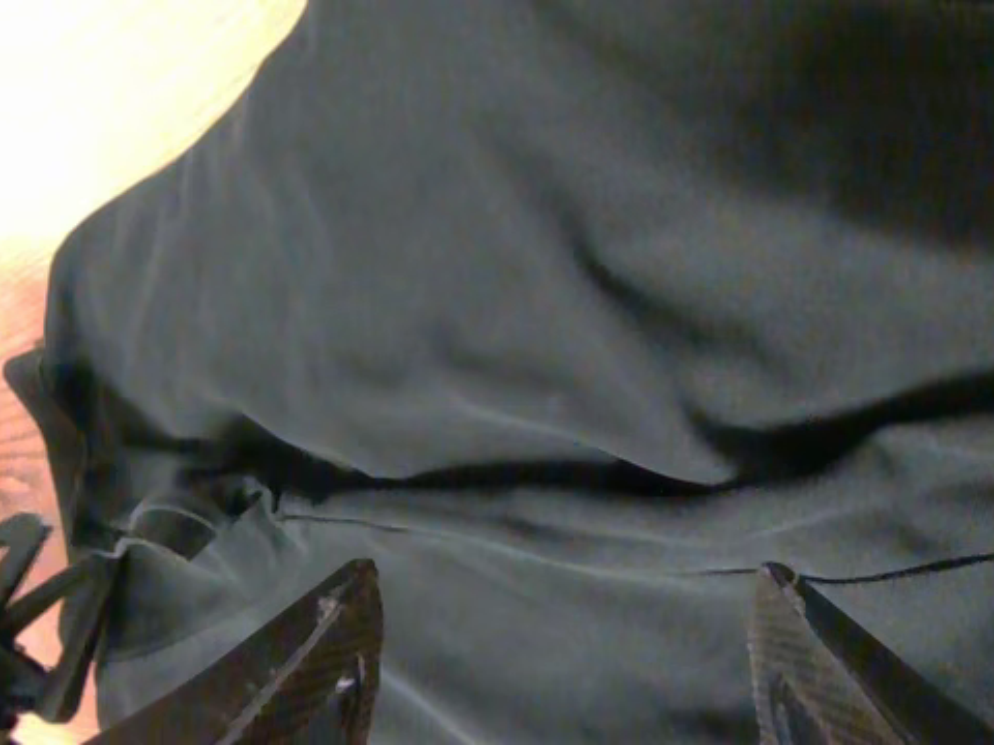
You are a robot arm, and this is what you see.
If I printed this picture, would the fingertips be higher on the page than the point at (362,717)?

Yes.

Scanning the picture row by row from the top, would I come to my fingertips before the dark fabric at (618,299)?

No.

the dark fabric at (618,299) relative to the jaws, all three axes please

14 millimeters to the right; 9 millimeters up; 112 millimeters forward.

